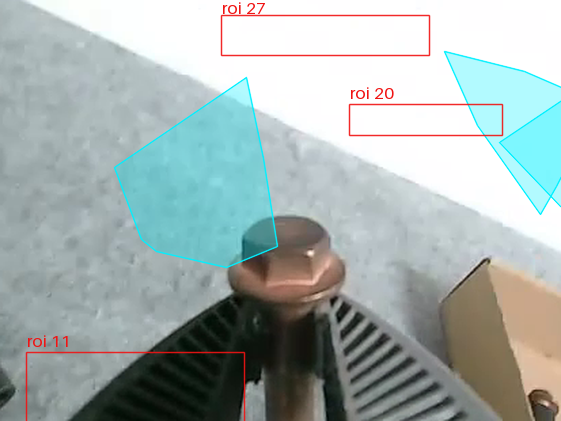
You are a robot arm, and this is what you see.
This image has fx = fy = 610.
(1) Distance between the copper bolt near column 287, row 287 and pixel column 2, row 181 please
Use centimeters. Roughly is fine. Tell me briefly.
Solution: Estimated: 24 cm.
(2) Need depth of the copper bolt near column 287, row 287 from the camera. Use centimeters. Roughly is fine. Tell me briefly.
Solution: 11 cm from the camera.
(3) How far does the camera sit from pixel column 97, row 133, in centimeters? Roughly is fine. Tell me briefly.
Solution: Maybe 37 cm.
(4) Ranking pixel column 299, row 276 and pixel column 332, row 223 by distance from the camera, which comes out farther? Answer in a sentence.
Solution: My answer is pixel column 332, row 223.
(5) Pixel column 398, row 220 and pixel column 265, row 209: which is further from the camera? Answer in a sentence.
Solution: Pixel column 398, row 220 is more distant.
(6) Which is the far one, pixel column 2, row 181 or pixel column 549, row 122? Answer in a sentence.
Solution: I think pixel column 549, row 122.
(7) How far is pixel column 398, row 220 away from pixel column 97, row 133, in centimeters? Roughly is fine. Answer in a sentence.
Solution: It's about 23 cm.
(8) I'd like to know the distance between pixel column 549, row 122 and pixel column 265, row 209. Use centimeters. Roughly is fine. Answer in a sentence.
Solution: That's roughly 25 cm.
